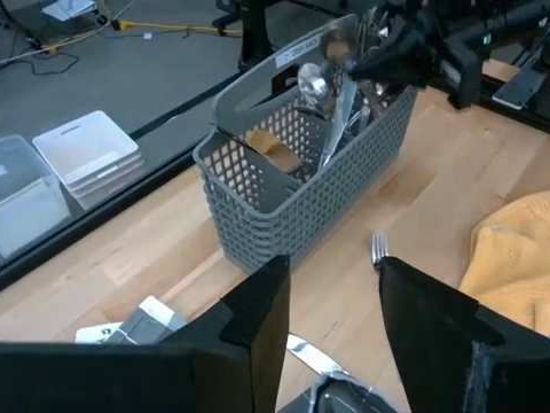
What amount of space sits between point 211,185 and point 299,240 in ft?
0.390

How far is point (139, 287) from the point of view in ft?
1.432

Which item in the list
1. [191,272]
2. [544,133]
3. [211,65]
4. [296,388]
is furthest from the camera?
[211,65]

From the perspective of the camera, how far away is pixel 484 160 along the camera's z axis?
0.552 meters

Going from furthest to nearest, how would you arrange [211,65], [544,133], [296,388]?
1. [211,65]
2. [544,133]
3. [296,388]

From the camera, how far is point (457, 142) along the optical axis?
1.906 feet

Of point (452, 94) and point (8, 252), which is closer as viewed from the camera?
point (452, 94)

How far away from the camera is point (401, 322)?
8.4 cm

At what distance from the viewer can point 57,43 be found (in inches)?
110.76

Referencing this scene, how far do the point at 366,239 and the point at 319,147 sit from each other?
13.0 centimetres

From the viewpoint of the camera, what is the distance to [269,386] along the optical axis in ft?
0.263

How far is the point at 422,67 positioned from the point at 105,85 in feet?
8.094

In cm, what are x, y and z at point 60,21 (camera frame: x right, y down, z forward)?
(-161.1, -139.0, 284.3)

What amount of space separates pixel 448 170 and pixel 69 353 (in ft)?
1.904

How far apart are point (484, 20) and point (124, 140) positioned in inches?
58.00

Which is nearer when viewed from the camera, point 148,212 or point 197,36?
point 148,212

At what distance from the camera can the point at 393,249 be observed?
45.4cm

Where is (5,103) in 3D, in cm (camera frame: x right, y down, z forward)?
(-163.8, -62.3, 231.1)

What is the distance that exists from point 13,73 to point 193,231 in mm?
2799

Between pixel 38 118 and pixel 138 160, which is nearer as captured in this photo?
pixel 138 160

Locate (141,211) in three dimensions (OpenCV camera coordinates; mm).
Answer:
(-182, 7, 515)

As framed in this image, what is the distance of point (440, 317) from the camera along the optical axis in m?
0.067

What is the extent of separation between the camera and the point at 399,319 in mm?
86
